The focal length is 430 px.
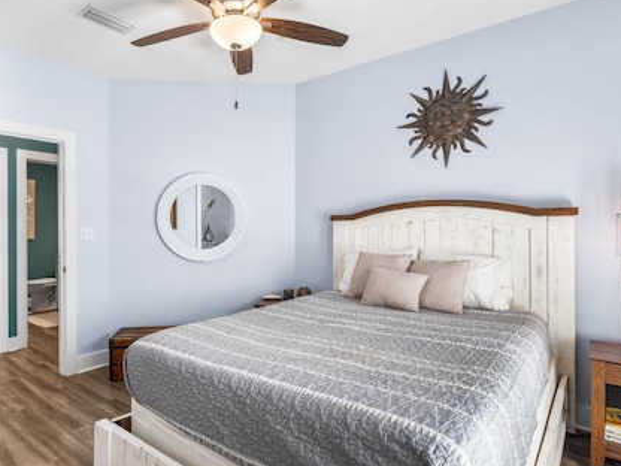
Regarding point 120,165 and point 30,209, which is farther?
point 30,209

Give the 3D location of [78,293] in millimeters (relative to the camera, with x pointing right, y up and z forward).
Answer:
(-1997, -520, 3456)

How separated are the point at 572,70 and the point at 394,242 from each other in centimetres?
158

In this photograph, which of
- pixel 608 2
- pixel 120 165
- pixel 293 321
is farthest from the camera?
pixel 120 165

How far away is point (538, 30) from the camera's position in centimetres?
303

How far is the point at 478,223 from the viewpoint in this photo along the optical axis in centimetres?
318

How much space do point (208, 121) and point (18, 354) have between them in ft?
9.58

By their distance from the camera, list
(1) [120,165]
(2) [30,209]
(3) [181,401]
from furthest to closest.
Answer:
(2) [30,209] > (1) [120,165] > (3) [181,401]

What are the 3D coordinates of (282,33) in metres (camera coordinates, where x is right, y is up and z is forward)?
(-0.16, 1.08, 2.35)

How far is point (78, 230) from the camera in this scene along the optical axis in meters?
3.45

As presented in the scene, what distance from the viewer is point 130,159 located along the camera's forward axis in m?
3.76

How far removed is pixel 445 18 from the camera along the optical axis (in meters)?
3.02

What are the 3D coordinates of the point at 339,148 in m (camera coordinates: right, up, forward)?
(0.24, 0.76, 3.95)

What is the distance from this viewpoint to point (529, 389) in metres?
1.79

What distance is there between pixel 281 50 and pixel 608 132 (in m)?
2.23

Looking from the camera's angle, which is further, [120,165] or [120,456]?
[120,165]

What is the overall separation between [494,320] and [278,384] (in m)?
1.58

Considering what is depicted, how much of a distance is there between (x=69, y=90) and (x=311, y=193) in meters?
2.31

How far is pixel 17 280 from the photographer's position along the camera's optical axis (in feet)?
13.2

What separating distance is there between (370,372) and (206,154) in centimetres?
296

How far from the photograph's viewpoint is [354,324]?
236cm

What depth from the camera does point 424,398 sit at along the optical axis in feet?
4.54

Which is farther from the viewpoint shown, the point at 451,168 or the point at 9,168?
the point at 9,168
